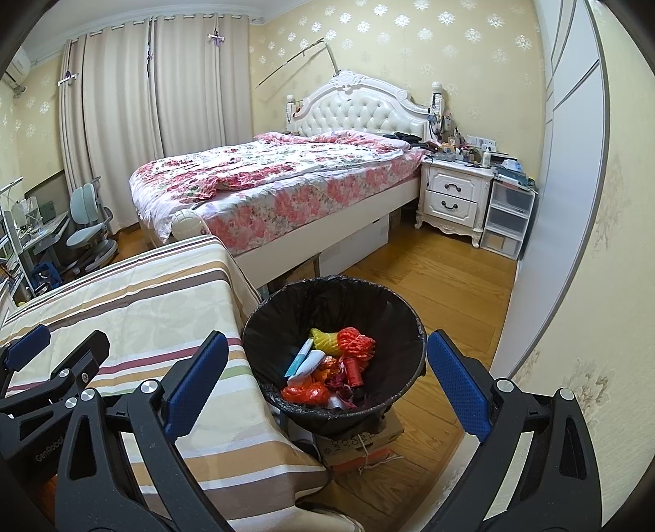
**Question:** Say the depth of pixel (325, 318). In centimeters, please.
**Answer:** 47.3 centimeters

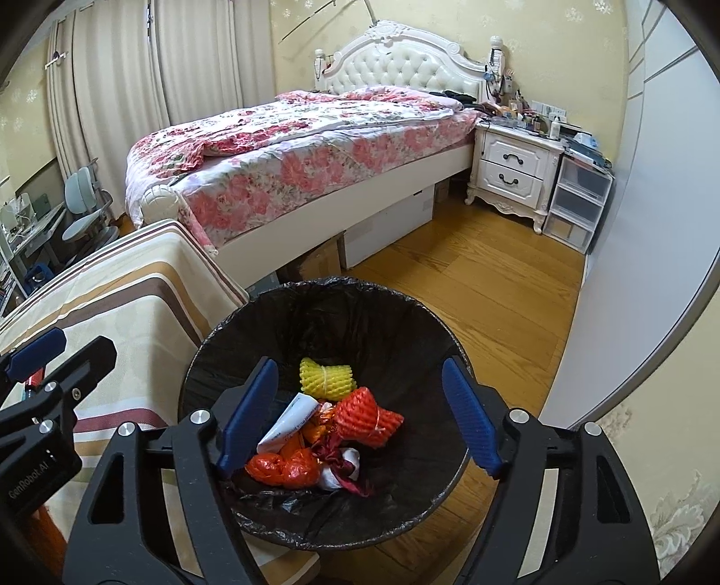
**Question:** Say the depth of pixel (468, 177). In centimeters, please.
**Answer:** 162.6 centimeters

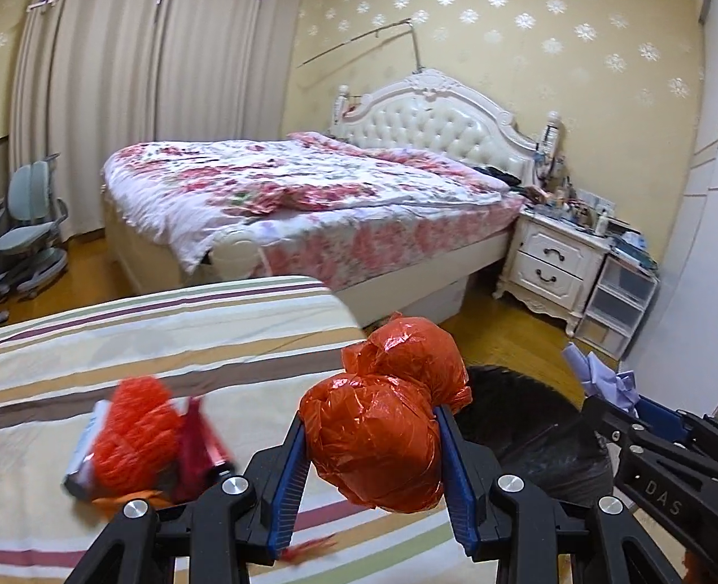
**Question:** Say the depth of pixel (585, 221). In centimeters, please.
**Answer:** 164.6 centimeters

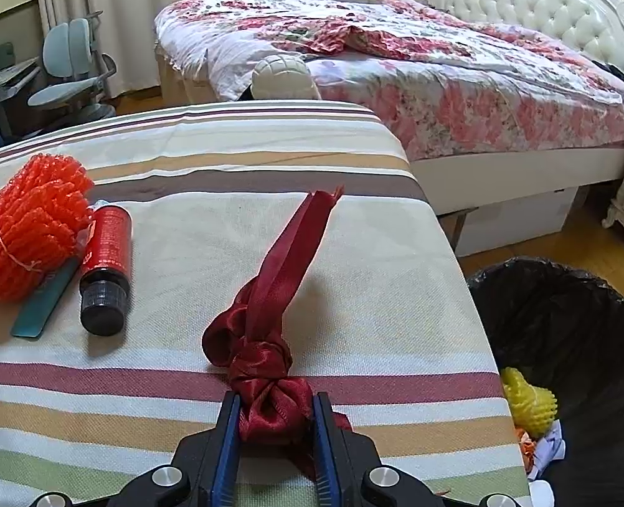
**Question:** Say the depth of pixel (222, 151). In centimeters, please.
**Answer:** 27.0 centimeters

